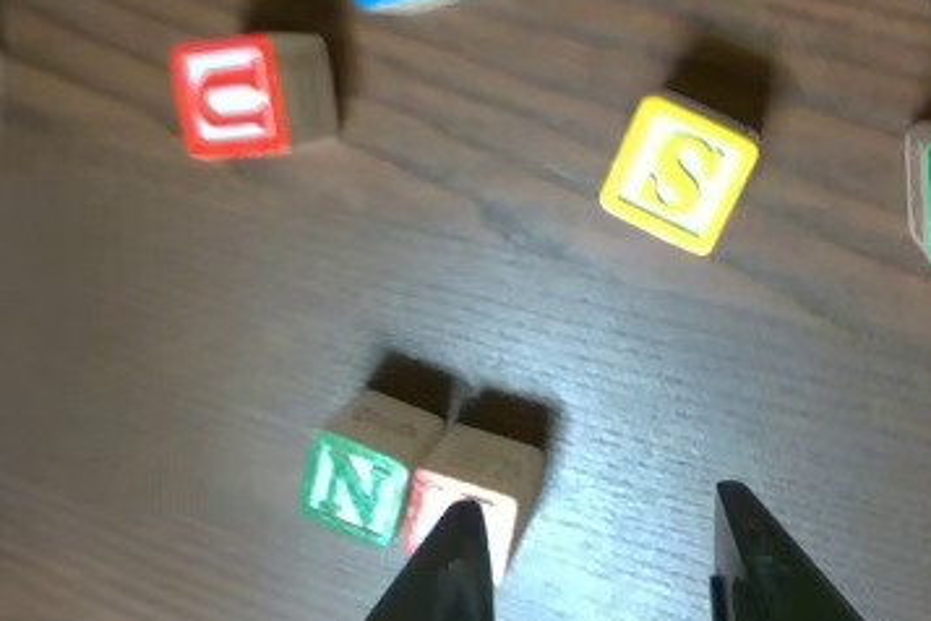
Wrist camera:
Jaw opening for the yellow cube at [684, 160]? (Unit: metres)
0.030 metres
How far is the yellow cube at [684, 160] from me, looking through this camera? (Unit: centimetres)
20.0 centimetres
